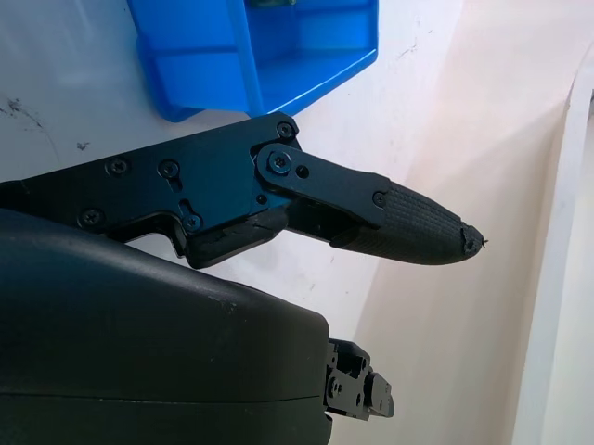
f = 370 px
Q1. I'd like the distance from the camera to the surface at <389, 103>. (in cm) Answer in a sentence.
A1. Along the camera's viewing axis, the surface at <389, 103> is 54.7 centimeters out.

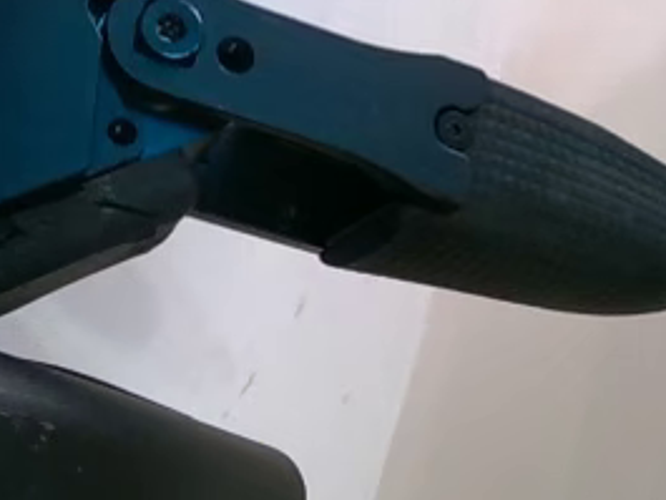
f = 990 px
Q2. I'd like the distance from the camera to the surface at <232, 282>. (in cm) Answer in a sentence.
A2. Along the camera's viewing axis, the surface at <232, 282> is 40.1 centimeters out.

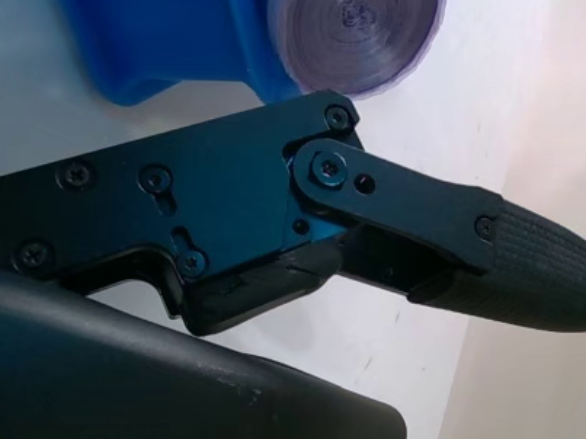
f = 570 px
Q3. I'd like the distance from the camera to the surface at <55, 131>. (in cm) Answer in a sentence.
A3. Along the camera's viewing axis, the surface at <55, 131> is 19.4 centimeters out.

